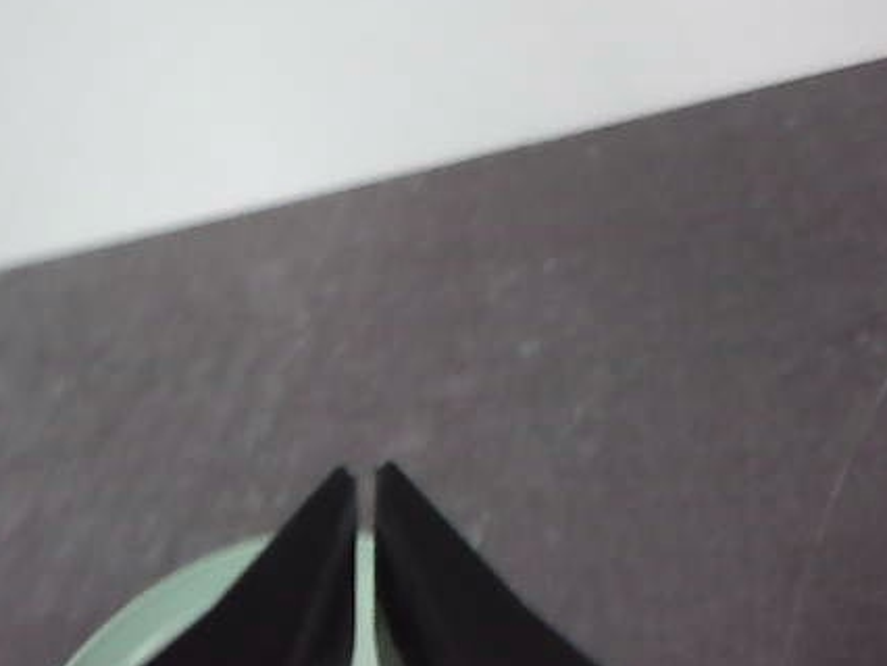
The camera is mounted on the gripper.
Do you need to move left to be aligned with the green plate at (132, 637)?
Yep.

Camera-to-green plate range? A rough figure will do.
Roughly 41 centimetres.

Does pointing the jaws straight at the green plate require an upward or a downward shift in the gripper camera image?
Move the hand down.

